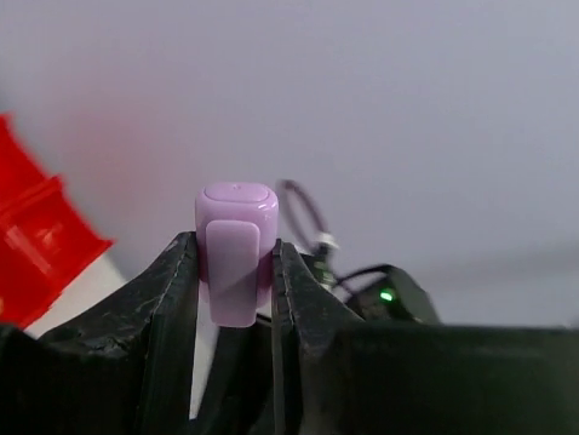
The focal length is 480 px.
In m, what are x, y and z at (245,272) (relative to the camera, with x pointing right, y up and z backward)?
(-0.013, -0.016, -0.140)

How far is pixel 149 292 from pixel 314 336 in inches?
1.50

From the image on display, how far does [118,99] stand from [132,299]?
2.332 ft

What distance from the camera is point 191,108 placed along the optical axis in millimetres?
717

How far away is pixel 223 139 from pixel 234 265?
2.001 ft

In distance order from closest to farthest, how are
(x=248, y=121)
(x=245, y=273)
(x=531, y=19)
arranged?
(x=245, y=273) < (x=531, y=19) < (x=248, y=121)

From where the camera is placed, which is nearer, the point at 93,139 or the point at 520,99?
the point at 520,99

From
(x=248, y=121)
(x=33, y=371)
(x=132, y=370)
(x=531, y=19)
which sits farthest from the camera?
(x=248, y=121)

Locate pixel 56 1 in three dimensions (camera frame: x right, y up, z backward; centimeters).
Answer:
(-35.8, 33.1, -68.7)

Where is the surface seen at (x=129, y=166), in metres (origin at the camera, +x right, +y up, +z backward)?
(-0.265, 0.084, -0.765)

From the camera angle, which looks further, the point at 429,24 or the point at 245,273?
the point at 429,24

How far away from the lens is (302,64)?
67.0 centimetres

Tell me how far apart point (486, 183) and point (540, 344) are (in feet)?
2.311

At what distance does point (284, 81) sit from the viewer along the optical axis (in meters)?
0.683

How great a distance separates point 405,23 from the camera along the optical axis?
63.0 centimetres

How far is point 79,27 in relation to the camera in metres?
0.696

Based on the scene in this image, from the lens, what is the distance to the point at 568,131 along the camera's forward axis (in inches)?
25.48

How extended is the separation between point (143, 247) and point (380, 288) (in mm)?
558

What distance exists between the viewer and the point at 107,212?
79.9 centimetres

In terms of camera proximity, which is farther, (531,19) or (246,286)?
(531,19)

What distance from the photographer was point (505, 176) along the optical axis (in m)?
0.679

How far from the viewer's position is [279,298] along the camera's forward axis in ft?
0.322

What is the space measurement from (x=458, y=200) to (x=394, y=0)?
11.50 inches
